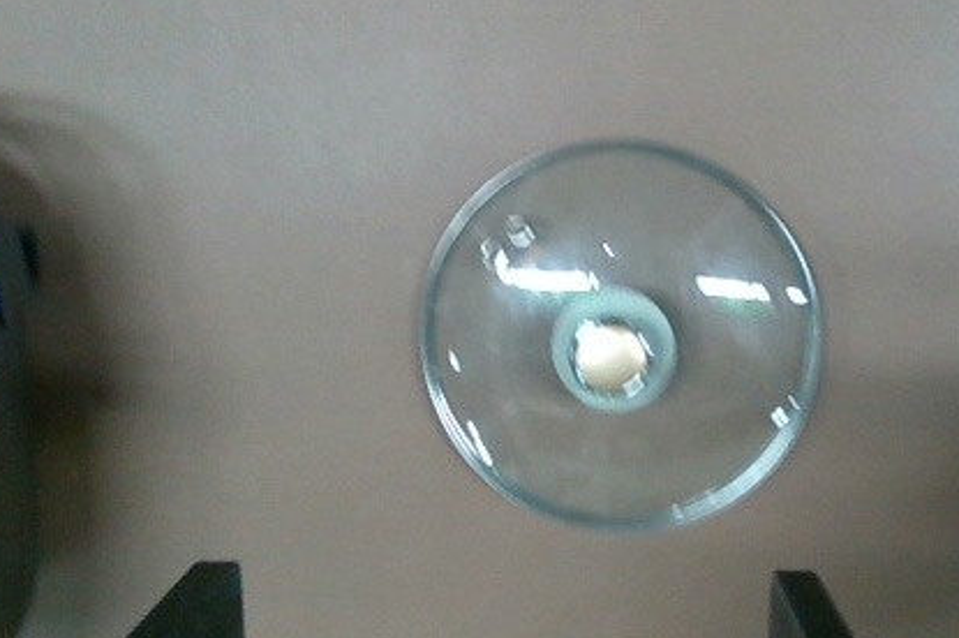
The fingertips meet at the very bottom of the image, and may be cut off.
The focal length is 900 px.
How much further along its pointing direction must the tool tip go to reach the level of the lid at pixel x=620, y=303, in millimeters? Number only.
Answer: 342
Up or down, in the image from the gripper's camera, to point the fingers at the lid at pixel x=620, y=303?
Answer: up
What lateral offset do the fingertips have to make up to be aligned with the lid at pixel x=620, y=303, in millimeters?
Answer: right 41
